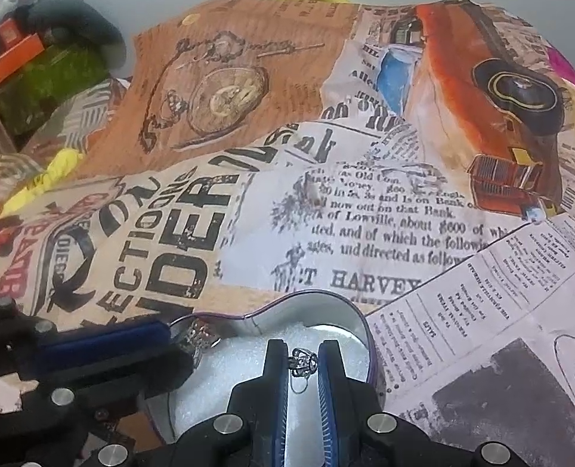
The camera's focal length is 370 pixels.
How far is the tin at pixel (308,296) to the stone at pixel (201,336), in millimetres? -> Approximately 51 mm.
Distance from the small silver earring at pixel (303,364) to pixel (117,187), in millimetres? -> Approximately 390 mm.
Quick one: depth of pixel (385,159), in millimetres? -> Approximately 322 mm.
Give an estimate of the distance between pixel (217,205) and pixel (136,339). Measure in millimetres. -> Approximately 131 mm.
